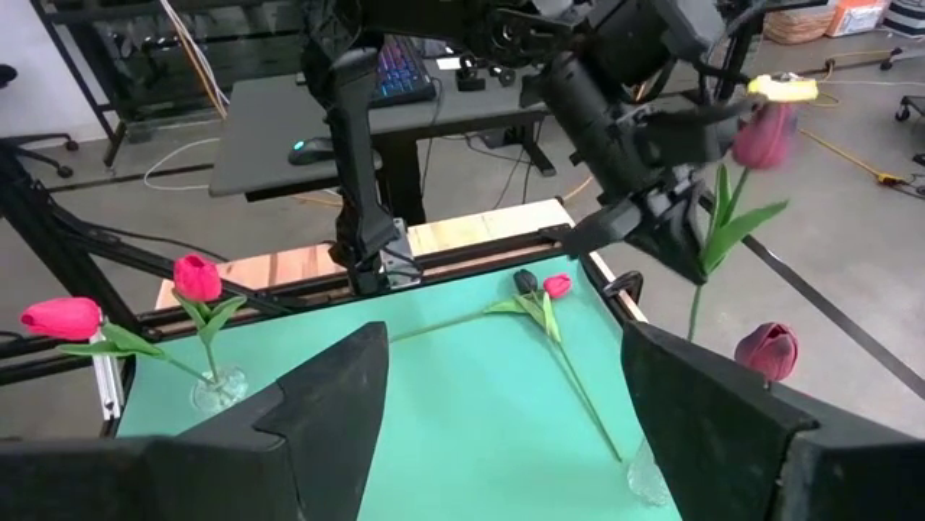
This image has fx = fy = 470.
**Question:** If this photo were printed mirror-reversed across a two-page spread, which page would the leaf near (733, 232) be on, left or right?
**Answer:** Left.

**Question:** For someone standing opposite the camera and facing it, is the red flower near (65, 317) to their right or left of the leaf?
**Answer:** Right.

